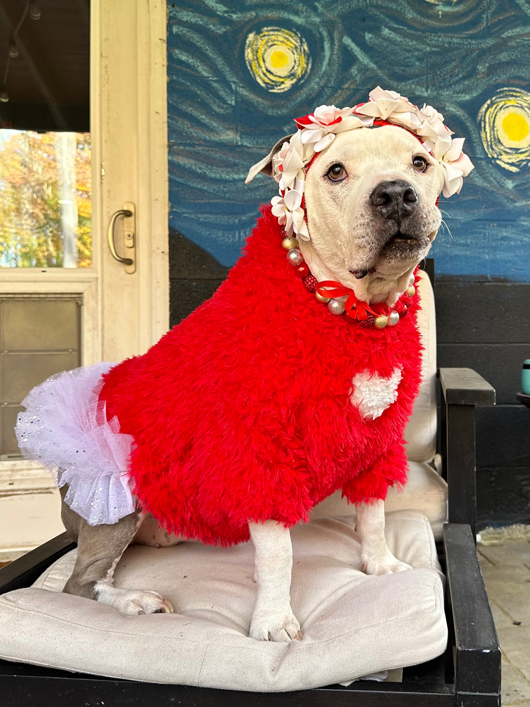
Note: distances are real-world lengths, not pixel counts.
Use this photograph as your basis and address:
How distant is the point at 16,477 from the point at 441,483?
1487 mm

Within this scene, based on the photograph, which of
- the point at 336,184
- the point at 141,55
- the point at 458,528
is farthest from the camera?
the point at 141,55

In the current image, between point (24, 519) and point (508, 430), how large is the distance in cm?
185

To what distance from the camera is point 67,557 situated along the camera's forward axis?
3.75ft

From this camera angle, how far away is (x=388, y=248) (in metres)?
0.82

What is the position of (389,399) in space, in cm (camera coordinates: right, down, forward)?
(20, 7, 91)

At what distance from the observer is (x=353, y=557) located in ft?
3.63

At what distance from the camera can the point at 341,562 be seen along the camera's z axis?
1.09 metres

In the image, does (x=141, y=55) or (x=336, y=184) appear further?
(x=141, y=55)

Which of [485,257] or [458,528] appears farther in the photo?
[485,257]

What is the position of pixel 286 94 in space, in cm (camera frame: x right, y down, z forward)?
(8, -93, 201)

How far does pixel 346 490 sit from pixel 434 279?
1.27 m

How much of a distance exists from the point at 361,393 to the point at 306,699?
0.43 meters

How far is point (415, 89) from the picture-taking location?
6.76ft

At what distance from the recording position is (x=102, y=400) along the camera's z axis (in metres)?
1.08

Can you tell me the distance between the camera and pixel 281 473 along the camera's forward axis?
0.86 m

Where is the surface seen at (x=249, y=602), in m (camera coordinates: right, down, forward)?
(-0.03, 0.42, 0.95)

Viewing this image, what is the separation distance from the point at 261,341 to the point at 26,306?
1.46 m

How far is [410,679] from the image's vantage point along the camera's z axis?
0.79 metres

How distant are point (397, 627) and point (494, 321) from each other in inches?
63.8

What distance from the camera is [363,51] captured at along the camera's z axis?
2.04m

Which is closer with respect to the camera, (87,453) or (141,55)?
(87,453)

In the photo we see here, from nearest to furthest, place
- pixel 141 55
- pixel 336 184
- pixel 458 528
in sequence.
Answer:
pixel 336 184
pixel 458 528
pixel 141 55
